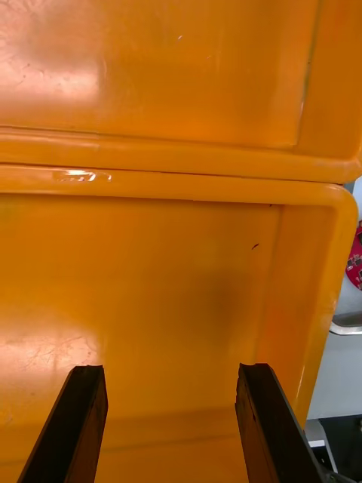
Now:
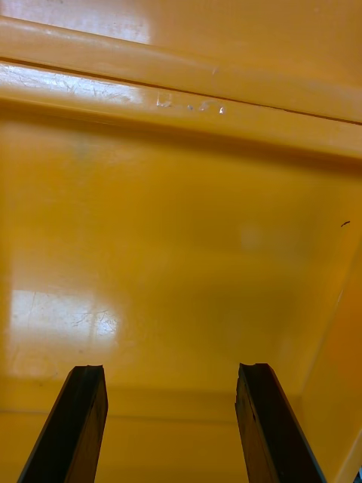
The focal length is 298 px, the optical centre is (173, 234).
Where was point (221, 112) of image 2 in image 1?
[109, 179]
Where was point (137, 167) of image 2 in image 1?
[61, 220]
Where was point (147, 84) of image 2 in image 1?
[42, 165]
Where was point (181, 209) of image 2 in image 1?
[107, 252]
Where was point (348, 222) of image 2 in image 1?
[257, 244]
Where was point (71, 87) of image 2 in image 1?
out of view
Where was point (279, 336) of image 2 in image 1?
[217, 352]
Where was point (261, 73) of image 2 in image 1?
[137, 146]
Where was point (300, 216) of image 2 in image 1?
[215, 245]
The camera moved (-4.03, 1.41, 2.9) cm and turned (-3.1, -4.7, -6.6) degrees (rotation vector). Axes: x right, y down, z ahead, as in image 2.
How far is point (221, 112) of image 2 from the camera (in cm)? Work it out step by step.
Match in image 1: (109, 179)
Lens distortion: small
With the camera's turn undone = (109, 179) rotated by (3.1, 4.7, 6.6) degrees = (141, 157)
Parallax in x = 141 - 221 = -80 px
Pixels from centre = 141 - 173 = -32 px
Depth = (focal length * move right - pixels from centre * move ahead) / parallax = (298 * (-4.03) - (-32) * 2.9) / (-80) = (-1200.94 - (-92.8)) / (-80) = -1108.14 / (-80) = 13.9 cm
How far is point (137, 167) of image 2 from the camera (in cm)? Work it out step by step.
Match in image 1: (61, 220)
Lens distortion: small
With the camera's turn undone = (61, 220) rotated by (3.1, 4.7, 6.6) degrees = (91, 193)
Parallax in x = 91 - 137 = -46 px
Pixels from centre = 91 - 173 = -82 px
Depth = (focal length * move right - pixels from centre * move ahead) / parallax = (298 * (-4.03) - (-82) * 2.9) / (-46) = (-1200.94 - (-237.8)) / (-46) = -963.14 / (-46) = 20.9 cm
